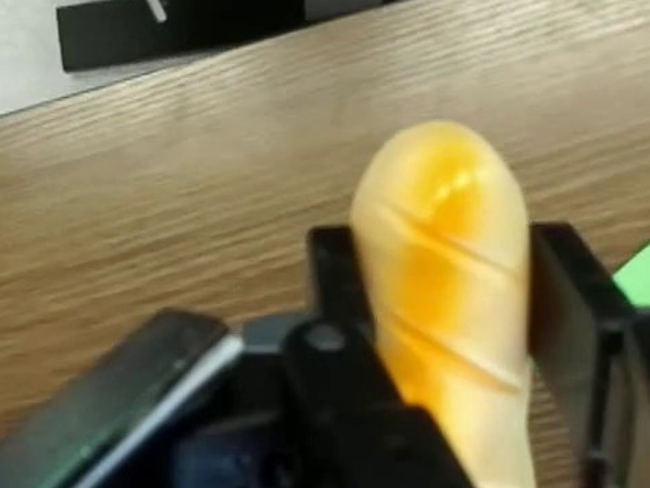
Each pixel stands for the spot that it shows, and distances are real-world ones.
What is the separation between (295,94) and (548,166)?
0.097m

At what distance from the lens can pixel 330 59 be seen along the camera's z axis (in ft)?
1.214

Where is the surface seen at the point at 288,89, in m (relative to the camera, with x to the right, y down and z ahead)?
(-0.014, -0.058, 0.370)

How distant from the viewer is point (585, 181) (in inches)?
14.60

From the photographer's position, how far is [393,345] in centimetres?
15.8

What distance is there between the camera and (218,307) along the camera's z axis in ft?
1.206

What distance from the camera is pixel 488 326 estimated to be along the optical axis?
15.8 centimetres

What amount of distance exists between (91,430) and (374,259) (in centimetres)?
6.8

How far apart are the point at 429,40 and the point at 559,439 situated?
153 millimetres

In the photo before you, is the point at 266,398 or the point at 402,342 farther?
the point at 402,342

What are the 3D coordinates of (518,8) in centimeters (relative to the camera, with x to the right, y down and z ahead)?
(7.2, -8.8, 37.1)

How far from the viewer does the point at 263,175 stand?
369 mm

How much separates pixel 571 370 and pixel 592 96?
0.792ft

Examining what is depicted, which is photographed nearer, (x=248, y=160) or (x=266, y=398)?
(x=266, y=398)

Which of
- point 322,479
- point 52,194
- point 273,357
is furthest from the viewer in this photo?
point 52,194

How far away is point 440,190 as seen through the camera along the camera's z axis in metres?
0.162

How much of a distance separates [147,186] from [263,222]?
0.148 feet

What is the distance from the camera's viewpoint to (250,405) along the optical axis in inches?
4.81

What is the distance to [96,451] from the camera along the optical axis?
0.103m

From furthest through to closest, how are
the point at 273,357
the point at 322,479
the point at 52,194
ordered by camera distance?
the point at 52,194 > the point at 273,357 > the point at 322,479

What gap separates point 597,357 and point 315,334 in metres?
0.040

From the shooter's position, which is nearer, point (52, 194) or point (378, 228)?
point (378, 228)

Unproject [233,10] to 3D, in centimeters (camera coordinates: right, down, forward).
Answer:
(-9.3, -23.7, 99.9)
